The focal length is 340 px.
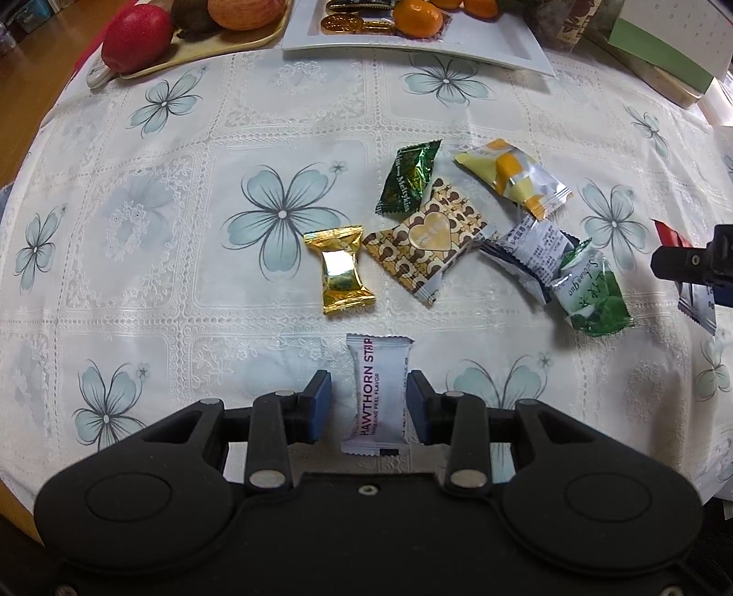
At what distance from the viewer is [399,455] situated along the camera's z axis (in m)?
0.169

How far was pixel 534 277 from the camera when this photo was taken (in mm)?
183

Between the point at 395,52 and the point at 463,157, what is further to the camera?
the point at 395,52

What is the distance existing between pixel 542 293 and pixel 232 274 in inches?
7.24

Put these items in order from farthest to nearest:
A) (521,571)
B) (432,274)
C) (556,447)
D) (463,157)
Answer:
(463,157) → (432,274) → (556,447) → (521,571)

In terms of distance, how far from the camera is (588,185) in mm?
225

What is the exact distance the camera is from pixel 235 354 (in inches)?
7.27

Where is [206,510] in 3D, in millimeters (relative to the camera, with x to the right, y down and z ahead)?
(-29, 37, 47)

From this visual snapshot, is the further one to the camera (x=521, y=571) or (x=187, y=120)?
(x=187, y=120)

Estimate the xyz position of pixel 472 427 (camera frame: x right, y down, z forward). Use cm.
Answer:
(2.6, 3.3, 8.1)

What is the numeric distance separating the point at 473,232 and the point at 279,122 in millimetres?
160

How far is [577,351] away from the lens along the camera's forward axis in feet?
0.629

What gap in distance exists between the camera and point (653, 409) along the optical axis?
182 millimetres

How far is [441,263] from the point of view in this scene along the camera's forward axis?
182mm

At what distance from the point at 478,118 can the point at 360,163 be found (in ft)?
0.344

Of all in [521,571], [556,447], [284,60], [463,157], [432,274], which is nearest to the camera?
[521,571]

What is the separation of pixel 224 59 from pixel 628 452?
370mm

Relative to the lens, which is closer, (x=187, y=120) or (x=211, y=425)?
(x=211, y=425)

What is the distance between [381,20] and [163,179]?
0.234m

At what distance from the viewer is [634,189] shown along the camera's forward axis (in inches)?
8.96

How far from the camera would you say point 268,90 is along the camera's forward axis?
0.232 metres

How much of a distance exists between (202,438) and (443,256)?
0.490 ft

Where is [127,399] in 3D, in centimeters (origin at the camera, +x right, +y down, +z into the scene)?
(-15.7, 6.4, 17.3)
